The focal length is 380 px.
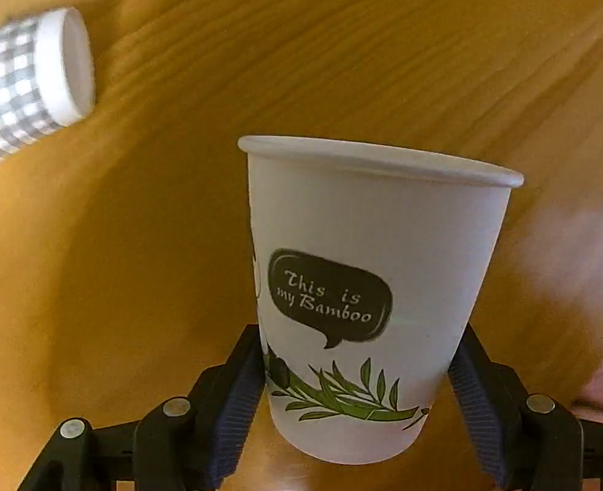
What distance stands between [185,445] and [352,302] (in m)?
0.047

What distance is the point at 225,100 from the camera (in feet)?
0.546

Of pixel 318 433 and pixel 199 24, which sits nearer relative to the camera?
pixel 318 433

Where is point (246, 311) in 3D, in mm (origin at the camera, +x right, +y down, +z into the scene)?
(-25, 29, 166)

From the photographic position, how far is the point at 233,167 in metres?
0.167

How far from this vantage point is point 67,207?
0.158m

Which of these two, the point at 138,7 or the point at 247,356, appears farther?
the point at 138,7

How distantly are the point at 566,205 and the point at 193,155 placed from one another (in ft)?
0.690

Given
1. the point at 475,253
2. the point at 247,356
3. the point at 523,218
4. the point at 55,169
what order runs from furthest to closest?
the point at 523,218 → the point at 55,169 → the point at 247,356 → the point at 475,253

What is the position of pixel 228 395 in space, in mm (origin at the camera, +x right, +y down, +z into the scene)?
(-18, 35, 82)

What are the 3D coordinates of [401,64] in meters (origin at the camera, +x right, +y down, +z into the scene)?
(0.050, -0.094, 0.175)

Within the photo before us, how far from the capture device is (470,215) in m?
0.067

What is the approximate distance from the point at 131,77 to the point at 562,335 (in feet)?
0.921

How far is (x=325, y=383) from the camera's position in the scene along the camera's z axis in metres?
0.082

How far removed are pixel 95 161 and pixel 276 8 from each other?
0.392 ft

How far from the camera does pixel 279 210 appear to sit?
0.247ft

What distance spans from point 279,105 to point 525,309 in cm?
17.0

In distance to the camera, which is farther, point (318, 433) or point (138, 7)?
point (138, 7)

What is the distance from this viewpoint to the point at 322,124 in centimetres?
17.1

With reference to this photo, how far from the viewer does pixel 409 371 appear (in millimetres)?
79

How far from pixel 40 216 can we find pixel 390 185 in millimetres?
175

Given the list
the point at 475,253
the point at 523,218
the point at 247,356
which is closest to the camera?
the point at 475,253

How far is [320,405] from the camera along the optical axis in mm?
85
